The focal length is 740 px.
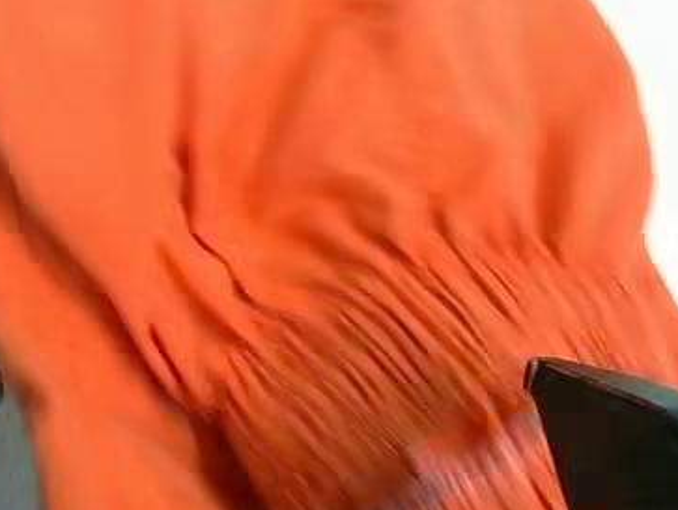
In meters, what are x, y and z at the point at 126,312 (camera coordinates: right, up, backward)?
(-0.033, -0.009, -0.111)

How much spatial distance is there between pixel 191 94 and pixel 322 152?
26 mm

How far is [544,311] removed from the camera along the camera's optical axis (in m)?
0.131

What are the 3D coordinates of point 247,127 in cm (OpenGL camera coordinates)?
(-1.7, 2.3, -13.7)

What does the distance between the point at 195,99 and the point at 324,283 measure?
4.1cm

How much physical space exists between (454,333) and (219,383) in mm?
38

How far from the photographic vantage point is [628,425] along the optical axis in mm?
83

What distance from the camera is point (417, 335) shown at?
12.0 cm

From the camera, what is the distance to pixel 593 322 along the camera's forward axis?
0.436ft

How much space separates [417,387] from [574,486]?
0.028 m

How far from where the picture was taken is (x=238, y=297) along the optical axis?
0.120m

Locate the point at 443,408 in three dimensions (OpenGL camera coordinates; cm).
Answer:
(1.6, -2.3, -11.4)

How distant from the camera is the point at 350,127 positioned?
14.2cm

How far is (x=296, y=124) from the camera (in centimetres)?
13.9

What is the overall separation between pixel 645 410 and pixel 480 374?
0.038 m

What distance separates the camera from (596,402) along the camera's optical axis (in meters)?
0.091

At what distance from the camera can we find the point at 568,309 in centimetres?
13.3

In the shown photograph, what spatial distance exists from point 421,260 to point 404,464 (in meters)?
0.035
